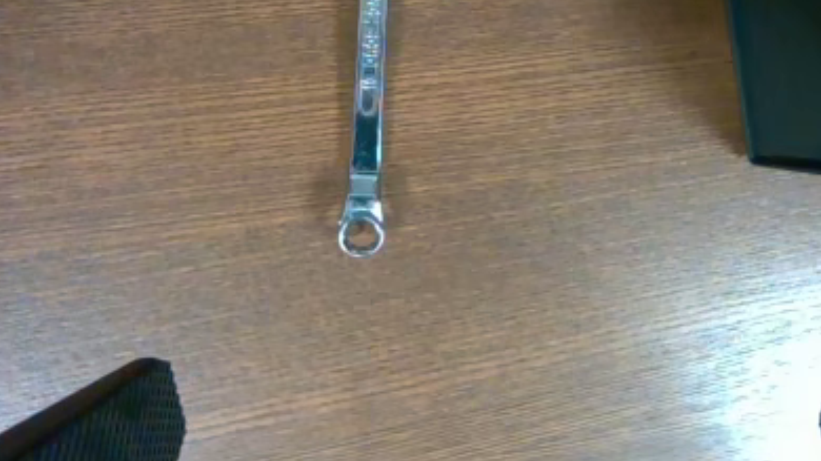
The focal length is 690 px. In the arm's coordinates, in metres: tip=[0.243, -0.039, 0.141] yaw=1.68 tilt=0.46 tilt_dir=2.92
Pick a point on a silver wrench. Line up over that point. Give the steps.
Silver wrench: at (367, 226)
Where the gripper would land: (436, 233)
Error right in the image ≈ -0.025 m
Error up in the image ≈ 0.003 m
Image right, in the arm's axes = (cos(yaw), sin(yaw)) = (cos(1.68), sin(1.68)) = (-0.109, 0.994)
Image up, in the arm's axes = (-sin(yaw), cos(yaw)) = (-0.994, -0.109)
Move = error right × image right + error up × image up = -0.025 × (-0.109, 0.994) + 0.003 × (-0.994, -0.109) = (0.000, -0.025) m
Goal = tip + move = (0.243, -0.039) + (0.000, -0.025) = (0.243, -0.064) m
Length of the move = √(0.000² + (-0.025)²) = 0.025 m
Lined up before moving (within 0.02 m)? 0.025 ≥ 0.02, so no
